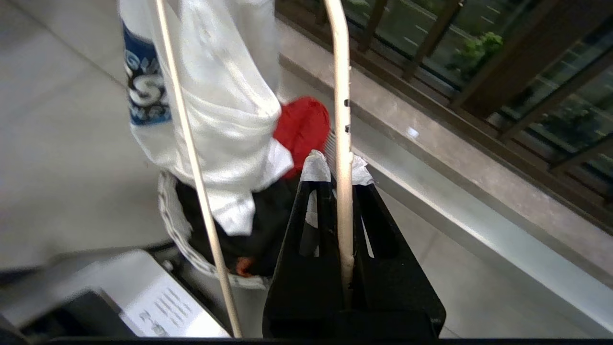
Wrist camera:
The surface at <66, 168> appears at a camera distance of 34in.
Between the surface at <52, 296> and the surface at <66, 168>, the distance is 19in.
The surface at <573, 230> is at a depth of 27in.
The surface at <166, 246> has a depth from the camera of 31in.
